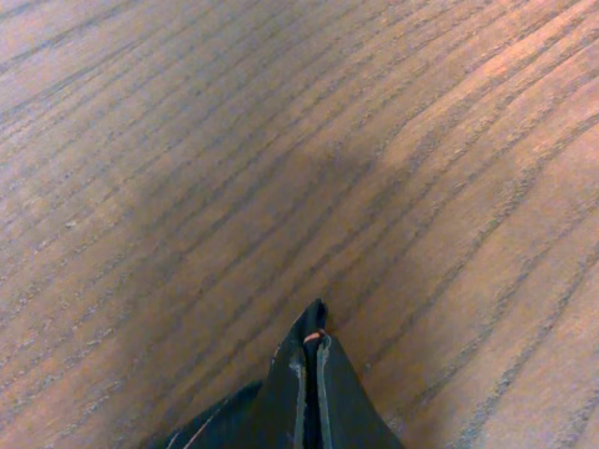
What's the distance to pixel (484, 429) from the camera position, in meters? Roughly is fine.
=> 0.09 m
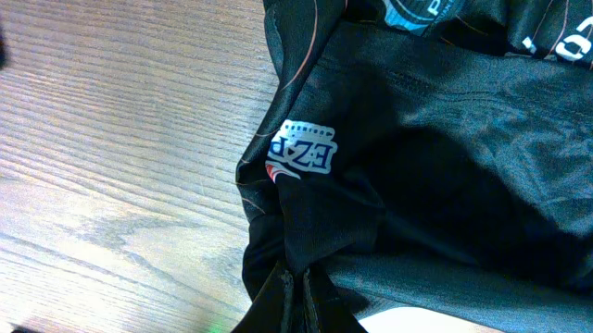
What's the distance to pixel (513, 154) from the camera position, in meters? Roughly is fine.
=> 0.14 m
